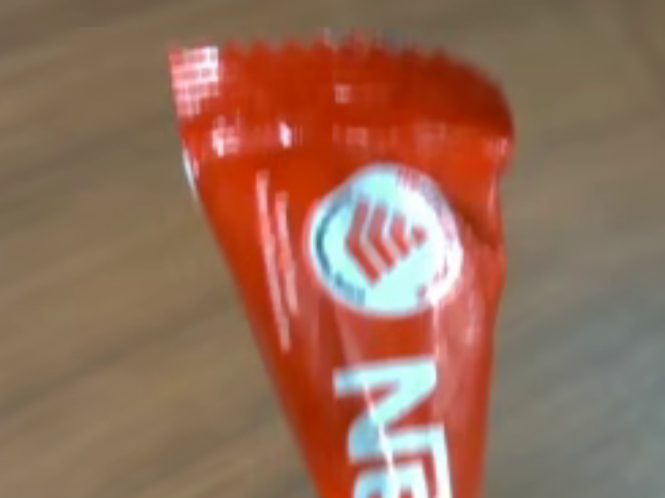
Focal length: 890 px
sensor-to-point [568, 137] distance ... 32.4 cm
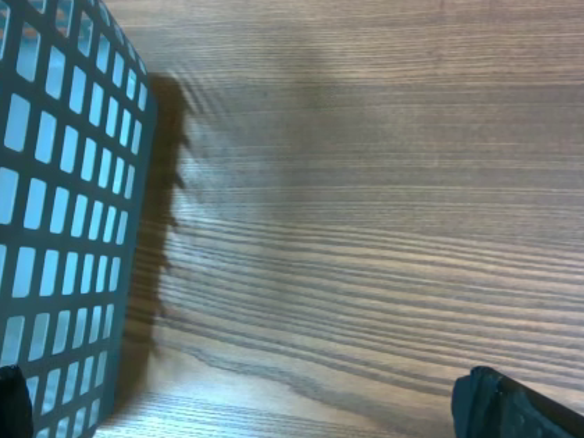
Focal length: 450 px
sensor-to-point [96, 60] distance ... 28.0 cm
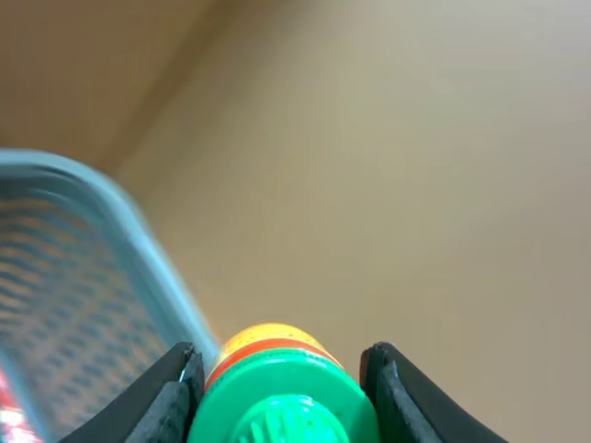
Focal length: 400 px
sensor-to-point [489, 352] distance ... 55.7 cm
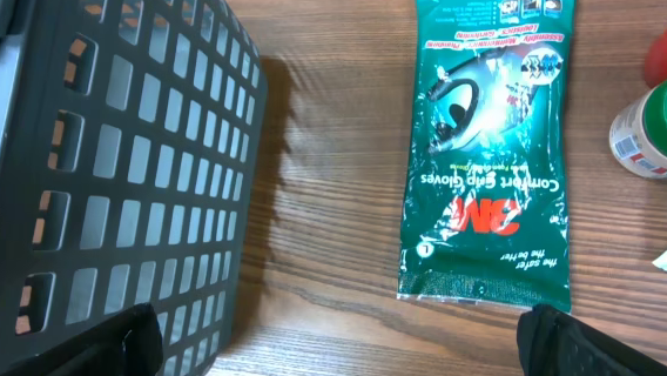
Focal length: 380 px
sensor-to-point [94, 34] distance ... 17.8 cm
